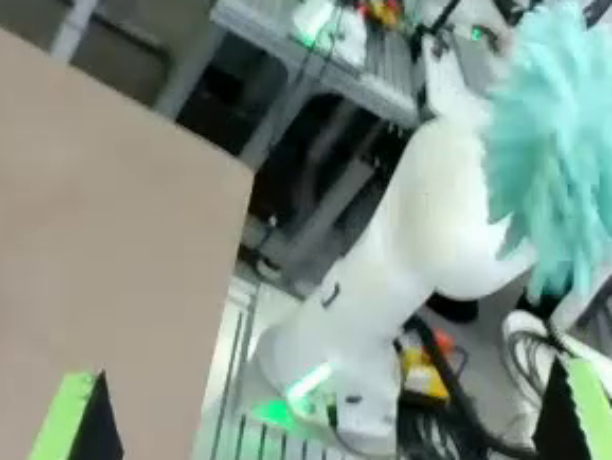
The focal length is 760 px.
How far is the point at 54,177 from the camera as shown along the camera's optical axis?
90.2cm

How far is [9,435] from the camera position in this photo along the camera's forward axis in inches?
24.10

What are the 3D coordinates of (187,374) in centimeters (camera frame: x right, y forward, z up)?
(-12.5, 79.6, -15.4)

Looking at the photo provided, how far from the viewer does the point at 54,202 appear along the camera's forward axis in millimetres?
869

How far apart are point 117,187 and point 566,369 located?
88.4 cm

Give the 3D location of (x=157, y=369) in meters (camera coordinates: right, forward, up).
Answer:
(-0.154, 0.779, -0.147)

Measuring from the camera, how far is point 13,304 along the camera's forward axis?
2.375 ft

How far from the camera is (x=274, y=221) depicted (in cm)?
248.1

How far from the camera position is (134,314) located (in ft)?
2.680

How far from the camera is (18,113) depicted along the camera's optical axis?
37.57 inches

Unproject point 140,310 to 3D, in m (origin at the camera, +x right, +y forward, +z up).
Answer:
(-0.182, 0.830, -0.090)

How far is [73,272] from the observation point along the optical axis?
2.642 feet

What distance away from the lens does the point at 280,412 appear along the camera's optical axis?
94.8cm
